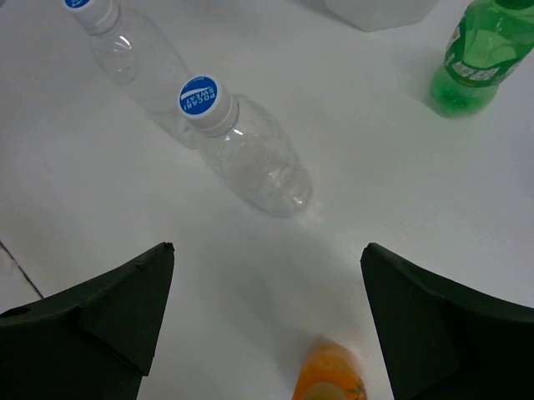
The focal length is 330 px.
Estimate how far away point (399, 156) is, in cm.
36.1
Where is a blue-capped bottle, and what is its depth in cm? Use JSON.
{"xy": [246, 154], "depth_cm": 22.8}
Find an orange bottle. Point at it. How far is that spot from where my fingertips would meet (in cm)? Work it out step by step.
Where the fingertips would meet: at (266, 251), depth ~ 14.9 cm
Orange bottle: at (329, 382), depth ~ 24.8 cm
Ahead = object depth - fingertip depth = 24.8 - 14.9 = 9.9 cm
Right of the fingertips ~ 4.6 cm
Down from the fingertips ~ 11.4 cm
Distance = sqrt(ahead**2 + right**2 + down**2) = sqrt(9.9**2 + 4.6**2 + 11.4**2) = 15.8 cm
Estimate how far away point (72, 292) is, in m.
0.091
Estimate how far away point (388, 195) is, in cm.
35.4
